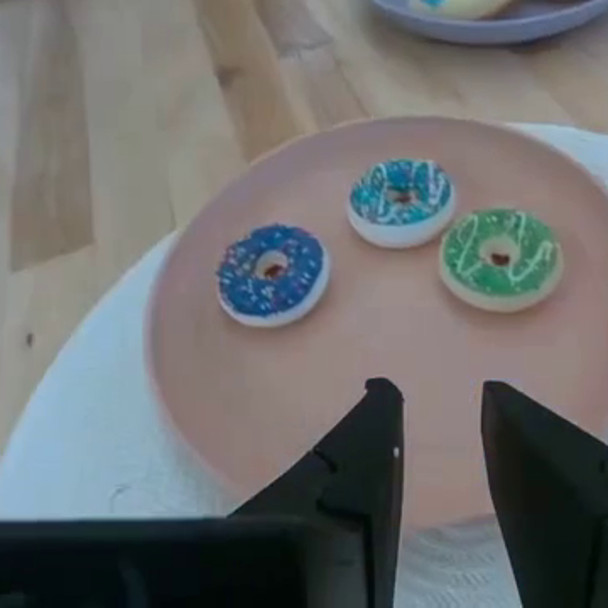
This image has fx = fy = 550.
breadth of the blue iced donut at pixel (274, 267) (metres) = 0.049
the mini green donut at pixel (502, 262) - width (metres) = 0.047
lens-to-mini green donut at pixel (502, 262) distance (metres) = 0.229
